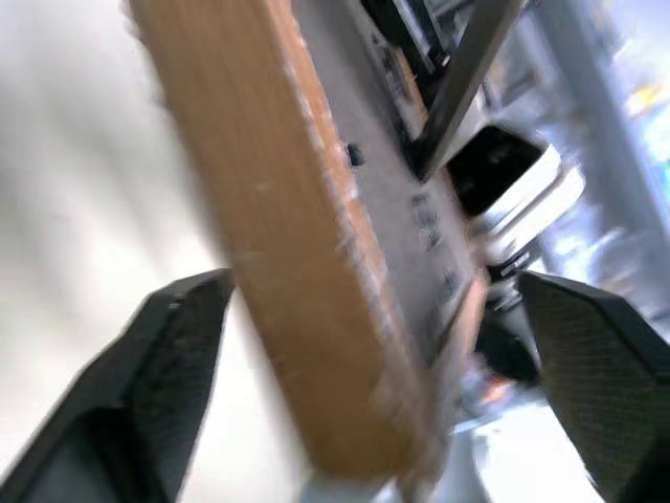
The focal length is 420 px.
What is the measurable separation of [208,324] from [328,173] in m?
0.041

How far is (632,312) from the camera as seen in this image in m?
0.071

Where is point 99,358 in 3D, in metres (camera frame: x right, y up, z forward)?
(-0.036, -0.016, 0.063)

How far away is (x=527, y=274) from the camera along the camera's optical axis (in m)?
0.098

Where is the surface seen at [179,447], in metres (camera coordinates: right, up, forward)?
(-0.026, -0.033, 0.069)

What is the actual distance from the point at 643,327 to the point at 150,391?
0.259 ft

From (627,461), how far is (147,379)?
2.94 inches

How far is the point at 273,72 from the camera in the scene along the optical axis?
92 millimetres

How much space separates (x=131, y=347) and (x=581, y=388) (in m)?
0.079

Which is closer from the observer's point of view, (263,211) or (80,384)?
(80,384)

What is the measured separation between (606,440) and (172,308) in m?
0.077

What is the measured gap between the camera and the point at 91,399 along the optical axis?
0.186 feet

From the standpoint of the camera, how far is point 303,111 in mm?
91

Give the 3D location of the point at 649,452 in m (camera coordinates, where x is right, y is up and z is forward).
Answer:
(0.046, -0.029, 0.060)

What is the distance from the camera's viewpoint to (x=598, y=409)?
2.78 inches

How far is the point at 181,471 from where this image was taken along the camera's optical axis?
6.9 centimetres

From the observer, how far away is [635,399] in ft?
0.202

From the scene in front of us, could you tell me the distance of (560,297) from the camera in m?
0.084

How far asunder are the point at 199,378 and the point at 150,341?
1.7 cm

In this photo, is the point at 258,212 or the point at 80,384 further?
the point at 258,212
